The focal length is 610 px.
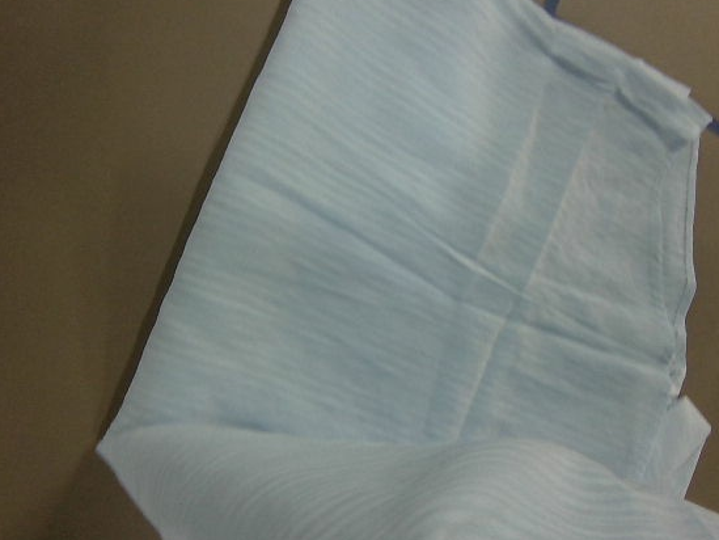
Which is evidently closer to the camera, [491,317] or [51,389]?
[51,389]

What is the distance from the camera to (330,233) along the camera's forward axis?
0.328m

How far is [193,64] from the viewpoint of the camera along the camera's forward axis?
12.10 inches

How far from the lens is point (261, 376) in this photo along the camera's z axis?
12.34 inches

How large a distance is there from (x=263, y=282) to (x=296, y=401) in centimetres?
6.5

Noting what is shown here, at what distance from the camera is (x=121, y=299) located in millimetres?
298

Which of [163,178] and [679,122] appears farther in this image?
[679,122]

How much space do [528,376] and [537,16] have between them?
0.223 metres

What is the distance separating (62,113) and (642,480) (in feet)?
1.337

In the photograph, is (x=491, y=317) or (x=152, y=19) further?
(x=491, y=317)

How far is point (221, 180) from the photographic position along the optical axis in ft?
1.025

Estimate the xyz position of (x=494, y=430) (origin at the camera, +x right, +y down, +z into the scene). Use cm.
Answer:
(8.0, 9.5, 36.1)

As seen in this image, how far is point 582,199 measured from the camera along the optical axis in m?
0.379

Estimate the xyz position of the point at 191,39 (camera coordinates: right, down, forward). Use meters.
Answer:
(-0.084, -0.115, 0.307)

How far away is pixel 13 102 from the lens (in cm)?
28.1

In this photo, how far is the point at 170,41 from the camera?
0.996 feet

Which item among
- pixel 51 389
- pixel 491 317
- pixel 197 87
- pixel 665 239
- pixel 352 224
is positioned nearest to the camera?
pixel 51 389

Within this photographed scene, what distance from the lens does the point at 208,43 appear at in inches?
12.21

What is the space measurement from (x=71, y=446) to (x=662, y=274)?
370mm

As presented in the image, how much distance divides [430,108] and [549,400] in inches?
7.54

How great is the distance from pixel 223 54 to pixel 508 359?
0.235 m

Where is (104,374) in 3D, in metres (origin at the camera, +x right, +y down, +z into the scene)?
(-0.122, 0.050, 0.295)

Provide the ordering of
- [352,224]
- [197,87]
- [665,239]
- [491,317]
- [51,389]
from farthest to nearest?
[665,239] → [491,317] → [352,224] → [197,87] → [51,389]
